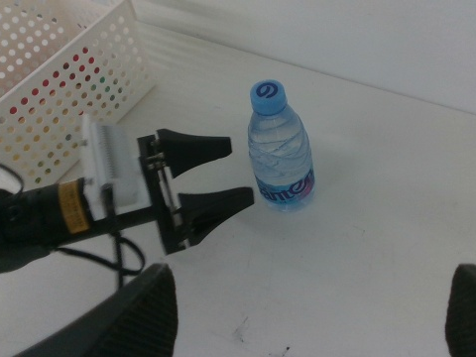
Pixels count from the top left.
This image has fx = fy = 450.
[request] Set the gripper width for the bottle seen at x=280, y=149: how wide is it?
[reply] 2.4 inches.
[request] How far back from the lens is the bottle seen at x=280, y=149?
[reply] 17.1 inches.
